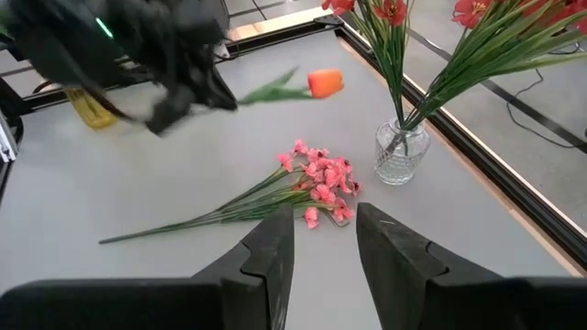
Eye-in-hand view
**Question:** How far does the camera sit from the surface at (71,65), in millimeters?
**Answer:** Approximately 232 millimeters.

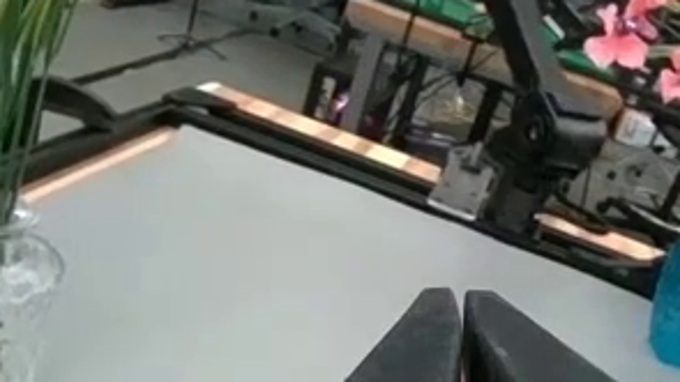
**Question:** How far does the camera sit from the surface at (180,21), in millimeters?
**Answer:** Approximately 4622 millimeters.

